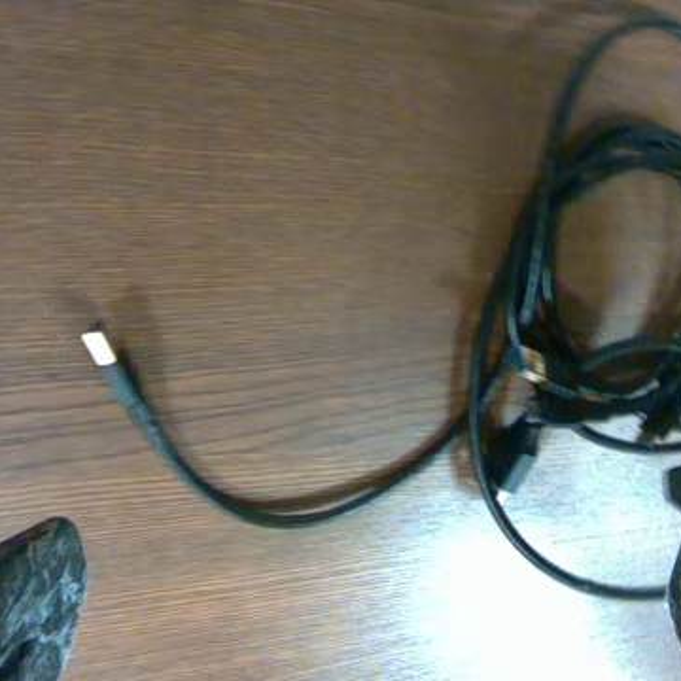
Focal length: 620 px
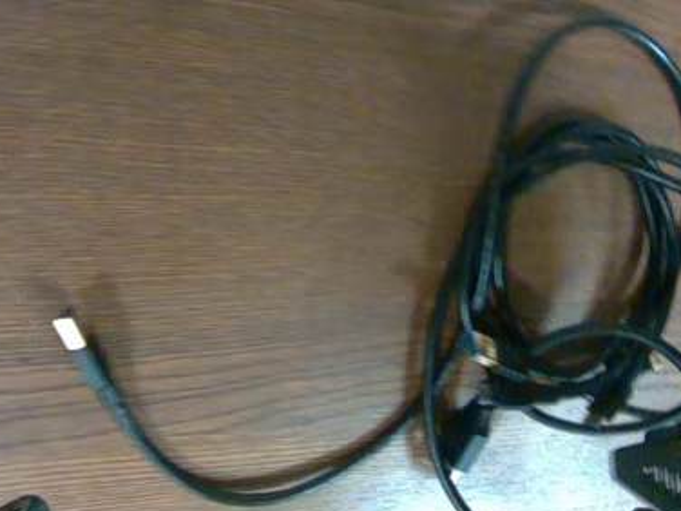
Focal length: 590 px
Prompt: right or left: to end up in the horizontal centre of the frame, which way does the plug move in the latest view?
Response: left

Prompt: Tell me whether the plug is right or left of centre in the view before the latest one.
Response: right

